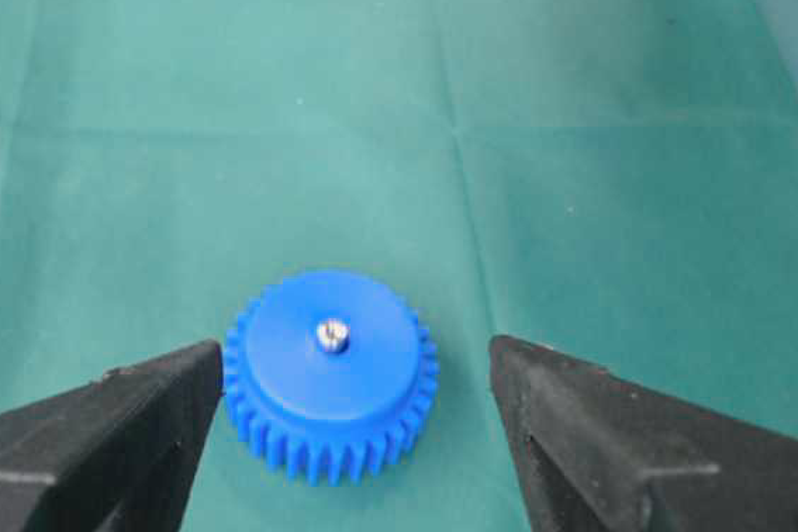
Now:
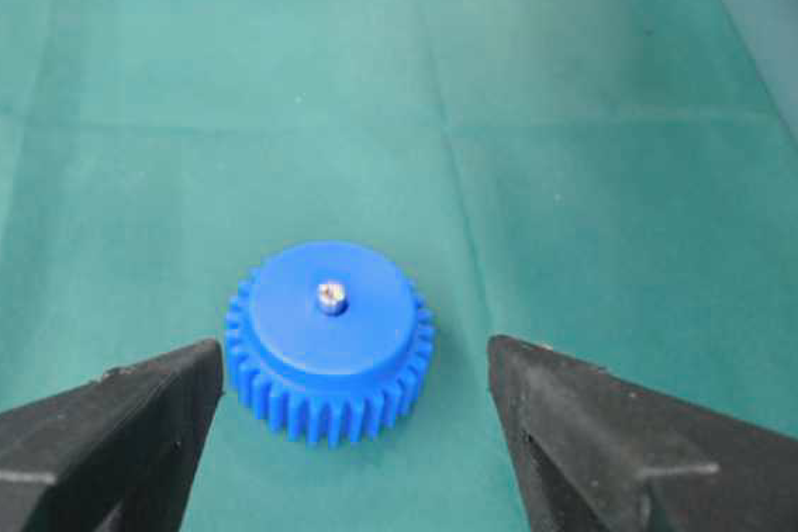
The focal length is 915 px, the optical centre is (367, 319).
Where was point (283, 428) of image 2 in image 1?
[282, 467]
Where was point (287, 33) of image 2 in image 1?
[289, 25]
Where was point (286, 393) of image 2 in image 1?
[285, 436]
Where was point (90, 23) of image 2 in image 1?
[82, 15]
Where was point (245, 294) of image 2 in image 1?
[243, 328]
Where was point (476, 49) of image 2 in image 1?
[487, 43]
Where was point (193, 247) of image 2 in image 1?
[189, 265]
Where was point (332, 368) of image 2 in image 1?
[332, 410]
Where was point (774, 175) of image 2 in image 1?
[797, 182]
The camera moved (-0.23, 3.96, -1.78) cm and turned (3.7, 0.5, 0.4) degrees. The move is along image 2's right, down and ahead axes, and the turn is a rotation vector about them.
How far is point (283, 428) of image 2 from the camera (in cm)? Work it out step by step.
In image 1: (282, 467)
Lens distortion: small
Without the rotation = (282, 467) rotated by (-3.7, -0.5, -0.4) degrees = (274, 529)
Disparity in y = 529 - 428 = 101 px
Pixels from centre = 529 - 319 = 210 px
Depth = (focal length * move down - pixels from centre * move ahead) / disparity = (915 * 3.96 - 210 * (-1.78)) / 101 = (3623.4 - (-373.8)) / 101 = 3997.2 / 101 = 39.6 cm
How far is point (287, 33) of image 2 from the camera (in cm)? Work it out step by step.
In image 1: (289, 25)
Lens distortion: small
Without the rotation = (289, 25) rotated by (-3.7, -0.5, -0.4) degrees = (281, 89)
Disparity in y = 89 - 33 = 56 px
Pixels from centre = 89 - 319 = -230 px
Depth = (focal length * move down - pixels from centre * move ahead) / disparity = (915 * 3.96 - (-230) * (-1.78)) / 56 = (3623.4 - 409.4) / 56 = 3214 / 56 = 57.4 cm
